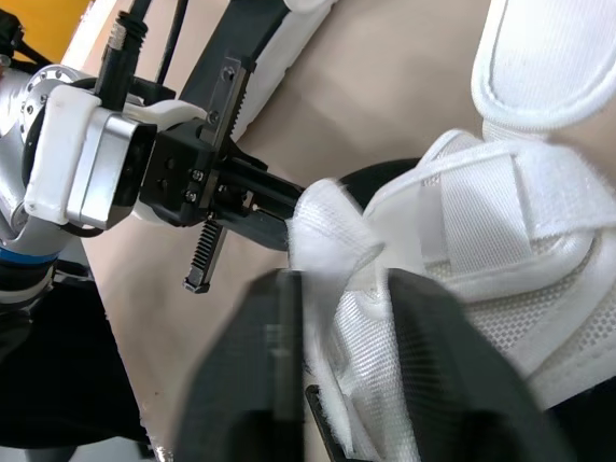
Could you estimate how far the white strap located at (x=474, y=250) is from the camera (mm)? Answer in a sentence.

In camera coordinates, the white strap located at (x=474, y=250) has a depth of 111 mm.

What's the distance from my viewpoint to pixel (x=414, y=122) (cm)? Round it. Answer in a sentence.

From the viewpoint of this photo, pixel (x=414, y=122) is 23 cm away.

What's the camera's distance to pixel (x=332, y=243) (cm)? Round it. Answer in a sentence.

The z-distance from the camera to pixel (x=332, y=243) is 10 cm.

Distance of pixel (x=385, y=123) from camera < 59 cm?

Yes.

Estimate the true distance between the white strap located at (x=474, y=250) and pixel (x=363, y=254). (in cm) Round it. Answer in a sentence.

The estimated distance from pixel (x=363, y=254) to the white strap located at (x=474, y=250) is 3 cm.

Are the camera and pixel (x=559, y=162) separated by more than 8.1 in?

No.

